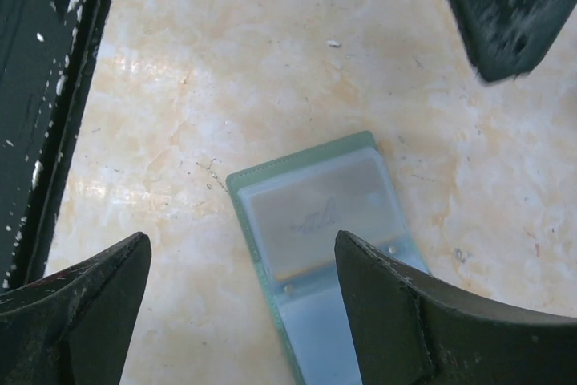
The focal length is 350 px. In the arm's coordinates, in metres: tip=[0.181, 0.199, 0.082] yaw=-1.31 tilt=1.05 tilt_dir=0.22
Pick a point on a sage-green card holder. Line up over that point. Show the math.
Sage-green card holder: pixel (315, 192)
Going straight down, the gripper lands at: (235, 248)
Error right in the picture: about 0.051 m
Error up in the picture: about 0.035 m
Picture right, in the arm's axes = (cos(yaw), sin(yaw)) = (cos(-1.31), sin(-1.31)) = (0.258, -0.966)
Picture up, in the arm's axes = (-sin(yaw), cos(yaw)) = (0.966, 0.258)
Move = error right * picture right + error up * picture up = 0.051 * (0.258, -0.966) + 0.035 * (0.966, 0.258) = (0.047, -0.040) m
New position = tip + move = (0.181, 0.199) + (0.047, -0.040) = (0.228, 0.159) m
Length of the move = sqrt(0.047^2 + (-0.040)^2) = 0.062 m
Already lined up (within 0.02 m)? 0.062 >= 0.02, so no
